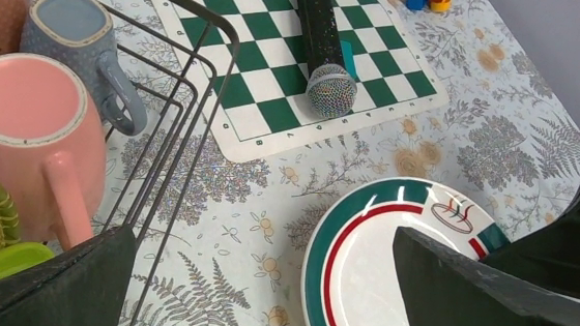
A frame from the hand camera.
If the grey mug at 68,25 were knocked straight sideways toward the farther of the photo's left and right edges, which edge would it head for, right or left?
=> Right
If the grey mug at 68,25 gets towed away from the middle of the image, which side goes first, left or right?
=> Left
A hand reaching in from which edge of the photo is more likely to knock the pink mug at 28,134, right or left?
=> Left
